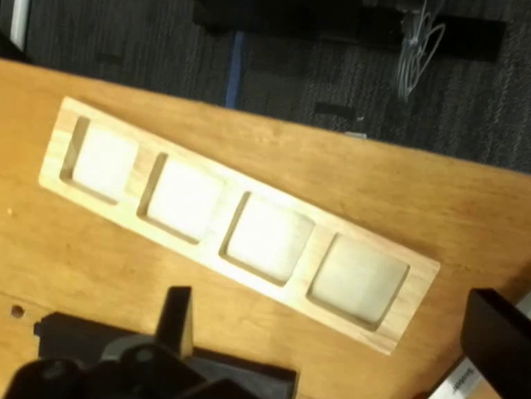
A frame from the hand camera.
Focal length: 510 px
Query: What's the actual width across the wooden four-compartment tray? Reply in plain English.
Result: The true width of the wooden four-compartment tray is 5.5cm.
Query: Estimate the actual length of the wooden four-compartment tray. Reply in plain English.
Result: End to end, the wooden four-compartment tray spans about 22.2cm.
